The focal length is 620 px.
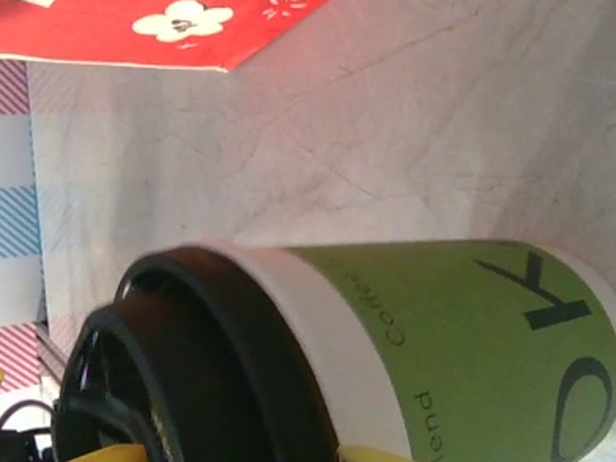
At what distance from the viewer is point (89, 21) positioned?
0.732 feet

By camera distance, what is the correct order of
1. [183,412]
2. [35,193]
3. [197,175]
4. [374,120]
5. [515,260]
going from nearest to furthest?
[183,412]
[515,260]
[374,120]
[197,175]
[35,193]

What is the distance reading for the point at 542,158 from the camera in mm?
189

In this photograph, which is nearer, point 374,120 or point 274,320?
point 274,320

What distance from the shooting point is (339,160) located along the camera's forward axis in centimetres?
26.0

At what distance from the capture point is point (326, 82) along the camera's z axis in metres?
0.261

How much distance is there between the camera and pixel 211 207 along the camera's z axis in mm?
352

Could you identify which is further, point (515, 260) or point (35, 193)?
point (35, 193)

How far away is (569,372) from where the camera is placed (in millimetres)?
145

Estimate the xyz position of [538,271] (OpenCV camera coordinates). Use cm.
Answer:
(5.7, 1.0, 16.2)

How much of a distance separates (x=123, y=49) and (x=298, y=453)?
0.207 meters

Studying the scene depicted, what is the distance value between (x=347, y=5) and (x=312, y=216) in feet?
0.291

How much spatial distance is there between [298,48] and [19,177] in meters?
0.576

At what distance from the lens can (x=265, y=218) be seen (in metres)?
0.309

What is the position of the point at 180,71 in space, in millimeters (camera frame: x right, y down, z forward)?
(-76, -95, 365)

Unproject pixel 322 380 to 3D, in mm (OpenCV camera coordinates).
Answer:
(2, 25, 104)

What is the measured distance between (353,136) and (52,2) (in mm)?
122

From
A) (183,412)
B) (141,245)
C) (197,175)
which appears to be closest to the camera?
(183,412)

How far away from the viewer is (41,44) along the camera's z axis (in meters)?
0.237

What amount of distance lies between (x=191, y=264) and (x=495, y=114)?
121 mm

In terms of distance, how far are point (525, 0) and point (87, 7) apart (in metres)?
0.142

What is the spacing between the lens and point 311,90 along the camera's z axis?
270 millimetres

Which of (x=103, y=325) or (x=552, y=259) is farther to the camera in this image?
(x=552, y=259)
